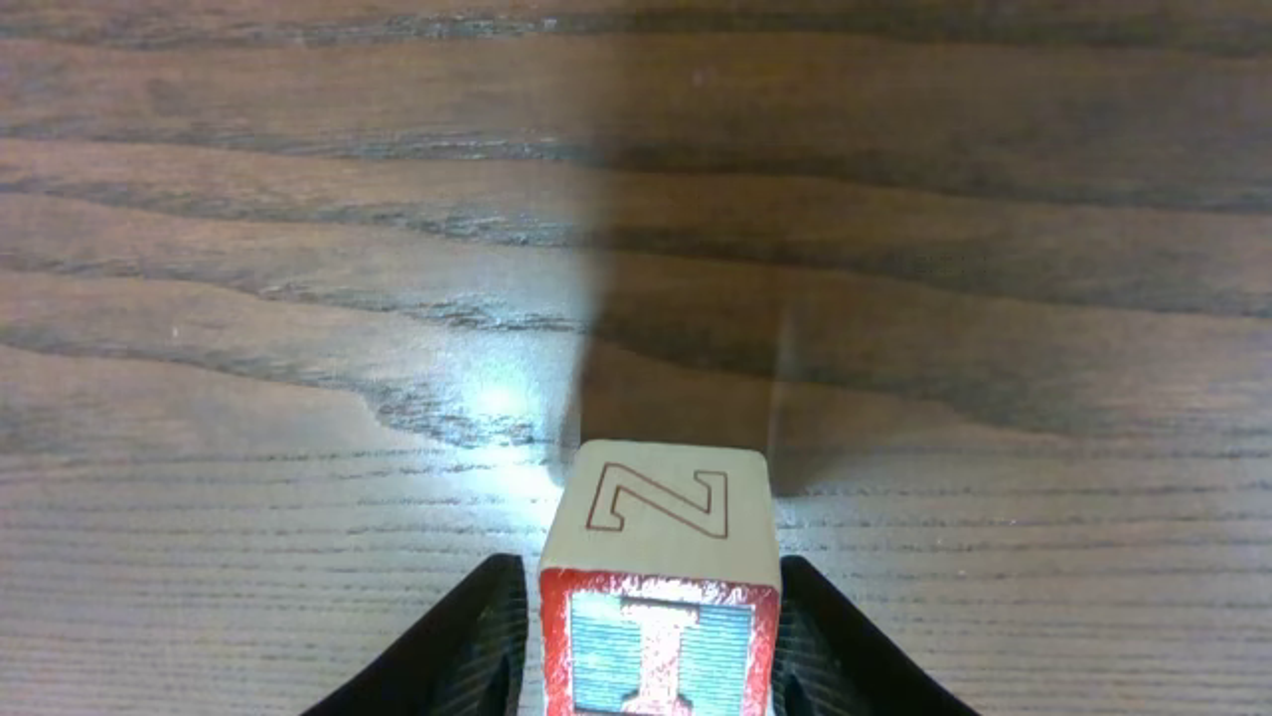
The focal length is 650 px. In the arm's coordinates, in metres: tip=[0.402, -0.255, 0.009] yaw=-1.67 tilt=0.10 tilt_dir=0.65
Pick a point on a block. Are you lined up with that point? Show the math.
Block: pixel (660, 573)
Where the gripper would land: (634, 587)
Error right in the image: about 0.005 m
Error up in the image: about 0.014 m
Image right, in the arm's axes = (cos(yaw), sin(yaw)) = (cos(-1.67), sin(-1.67)) = (-0.099, -0.995)
Image up, in the arm's axes = (-sin(yaw), cos(yaw)) = (0.995, -0.099)
Move = error right * image right + error up * image up = 0.005 * (-0.099, -0.995) + 0.014 * (0.995, -0.099) = (0.013, -0.006) m
Target = tip + move = (0.402, -0.255) + (0.013, -0.006) = (0.415, -0.261) m
Length of the move = sqrt(0.013^2 + (-0.006)^2) = 0.014 m
Lined up (within 0.02 m)? 0.014 < 0.02, so yes
